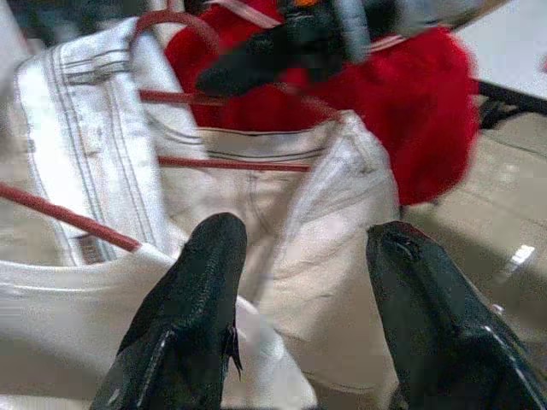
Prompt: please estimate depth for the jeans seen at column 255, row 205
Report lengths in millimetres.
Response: 351 millimetres

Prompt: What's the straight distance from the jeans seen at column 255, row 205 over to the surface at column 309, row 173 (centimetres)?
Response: 7.8 centimetres

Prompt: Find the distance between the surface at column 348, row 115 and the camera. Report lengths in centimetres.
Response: 29.8 centimetres

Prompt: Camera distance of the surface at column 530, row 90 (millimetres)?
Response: 458 millimetres

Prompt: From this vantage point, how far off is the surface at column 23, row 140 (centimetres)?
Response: 24.4 centimetres

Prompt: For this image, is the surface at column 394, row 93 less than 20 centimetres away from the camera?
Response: nope

